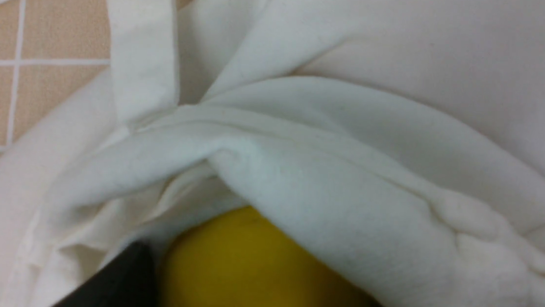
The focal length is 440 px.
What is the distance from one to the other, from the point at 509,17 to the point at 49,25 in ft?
0.595

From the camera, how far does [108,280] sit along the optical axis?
9.3 centimetres

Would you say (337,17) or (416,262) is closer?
(416,262)

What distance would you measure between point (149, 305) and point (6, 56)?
14.4 centimetres

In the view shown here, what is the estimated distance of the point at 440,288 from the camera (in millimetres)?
89

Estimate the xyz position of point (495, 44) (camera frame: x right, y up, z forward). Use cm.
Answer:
(7.4, 3.6, 15.2)

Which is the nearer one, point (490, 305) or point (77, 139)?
point (490, 305)

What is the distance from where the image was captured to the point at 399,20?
0.154 m

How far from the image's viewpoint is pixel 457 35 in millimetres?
153

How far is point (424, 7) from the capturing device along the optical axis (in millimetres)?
154

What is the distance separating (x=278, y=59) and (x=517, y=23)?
0.264 feet

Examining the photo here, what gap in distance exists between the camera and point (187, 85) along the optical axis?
0.165m

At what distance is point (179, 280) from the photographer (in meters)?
0.102

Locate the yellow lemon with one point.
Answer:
(237, 274)

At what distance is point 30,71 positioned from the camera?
0.191 metres

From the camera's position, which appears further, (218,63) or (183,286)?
(218,63)

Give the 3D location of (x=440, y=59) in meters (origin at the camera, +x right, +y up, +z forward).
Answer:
(0.056, 0.031, 0.152)
